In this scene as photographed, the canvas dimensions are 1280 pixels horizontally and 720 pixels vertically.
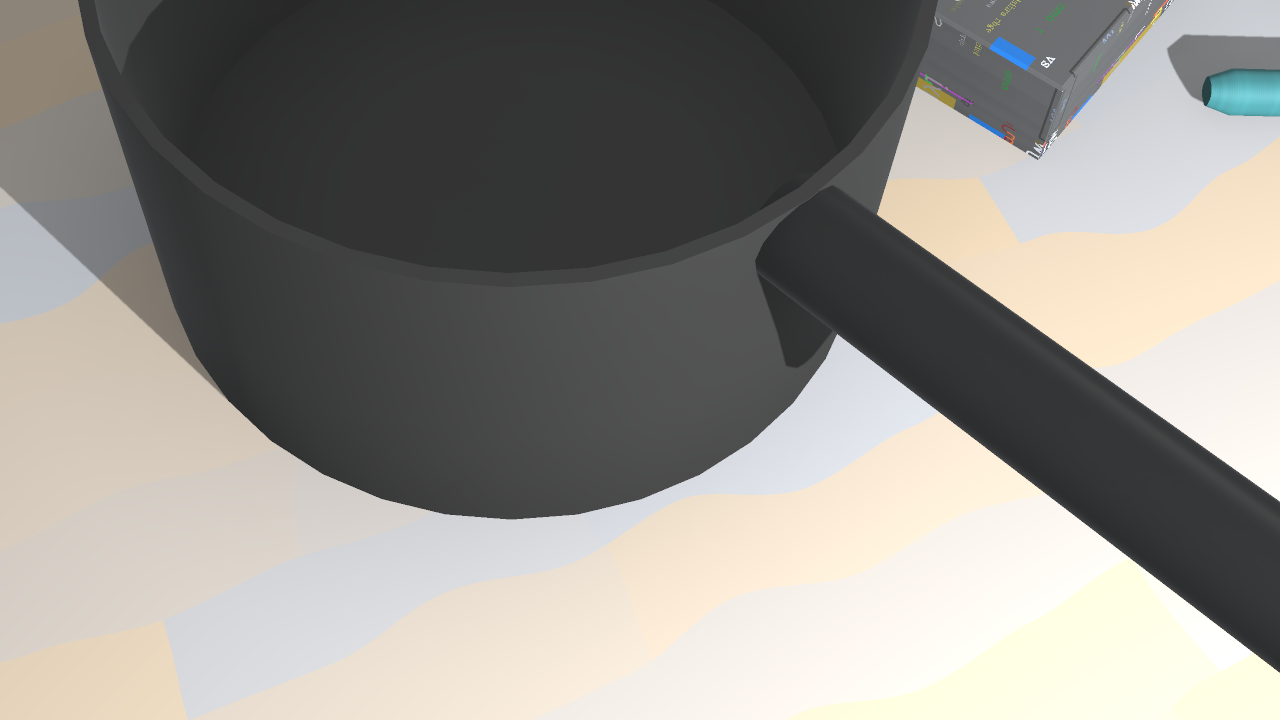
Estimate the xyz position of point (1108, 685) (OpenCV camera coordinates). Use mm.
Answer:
(98, 68, 420)

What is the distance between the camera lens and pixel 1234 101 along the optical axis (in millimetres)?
495

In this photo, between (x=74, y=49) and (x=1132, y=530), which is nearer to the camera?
(x=1132, y=530)

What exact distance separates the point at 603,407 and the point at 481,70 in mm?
131

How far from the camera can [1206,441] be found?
453mm

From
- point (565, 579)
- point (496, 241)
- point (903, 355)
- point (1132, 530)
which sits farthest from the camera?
point (496, 241)

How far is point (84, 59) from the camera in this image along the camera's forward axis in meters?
0.494

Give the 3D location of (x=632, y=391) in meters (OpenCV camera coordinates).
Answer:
(-0.001, 0.006, 0.393)

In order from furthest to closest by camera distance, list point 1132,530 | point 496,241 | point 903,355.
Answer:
point 496,241, point 903,355, point 1132,530

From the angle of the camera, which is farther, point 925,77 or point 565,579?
point 925,77

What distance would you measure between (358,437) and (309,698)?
0.178 feet

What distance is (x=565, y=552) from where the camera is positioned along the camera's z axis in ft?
1.412

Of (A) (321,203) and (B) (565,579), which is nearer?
(B) (565,579)

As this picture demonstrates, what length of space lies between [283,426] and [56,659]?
0.218ft

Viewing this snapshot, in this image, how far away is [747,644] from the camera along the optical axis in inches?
16.59

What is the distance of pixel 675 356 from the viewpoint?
387 millimetres

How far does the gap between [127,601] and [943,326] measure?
0.607ft

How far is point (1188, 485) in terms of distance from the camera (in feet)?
1.046

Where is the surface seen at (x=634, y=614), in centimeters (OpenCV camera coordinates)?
(-0.1, 5.4, 42.4)

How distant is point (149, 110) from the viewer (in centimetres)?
44.2

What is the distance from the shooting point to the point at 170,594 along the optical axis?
421 millimetres

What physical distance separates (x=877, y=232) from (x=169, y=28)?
181mm

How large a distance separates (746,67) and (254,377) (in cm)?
15.4
